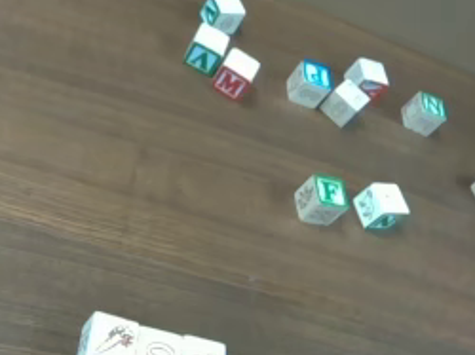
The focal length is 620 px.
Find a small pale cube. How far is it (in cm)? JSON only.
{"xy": [323, 207], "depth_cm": 50.0}
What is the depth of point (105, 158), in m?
0.48
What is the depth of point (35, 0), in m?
0.55
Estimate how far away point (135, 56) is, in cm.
55.5
